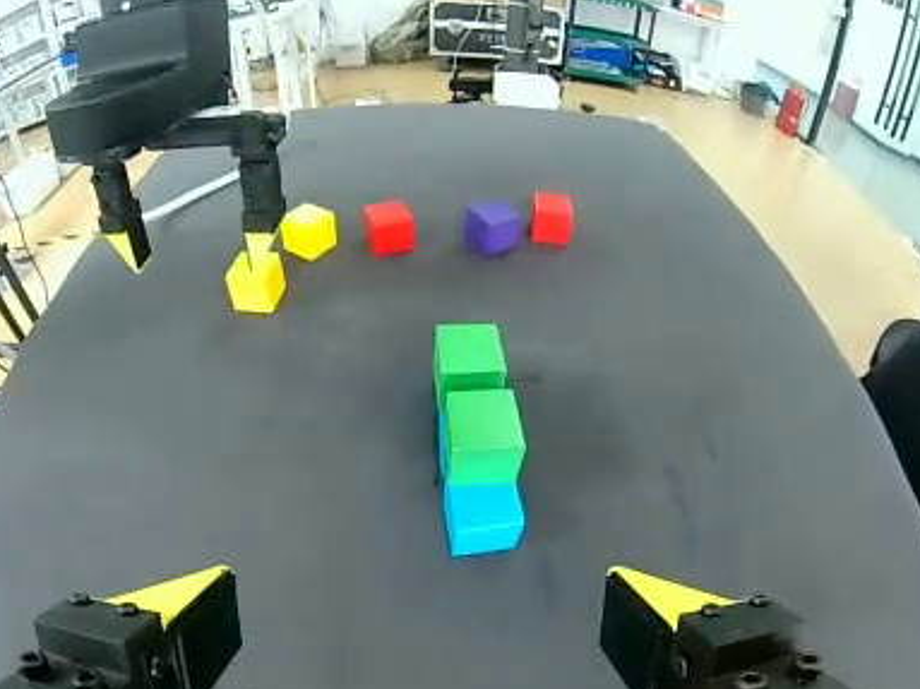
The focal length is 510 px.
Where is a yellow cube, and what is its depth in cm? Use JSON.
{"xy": [308, 229], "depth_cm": 35.4}
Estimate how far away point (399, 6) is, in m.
2.970
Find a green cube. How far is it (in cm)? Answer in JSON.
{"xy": [484, 452], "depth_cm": 20.0}
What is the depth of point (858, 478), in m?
0.249
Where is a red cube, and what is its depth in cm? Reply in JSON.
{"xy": [387, 222], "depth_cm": 35.7}
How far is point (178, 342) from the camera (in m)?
0.314
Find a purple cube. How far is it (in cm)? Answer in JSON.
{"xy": [496, 224], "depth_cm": 35.6}
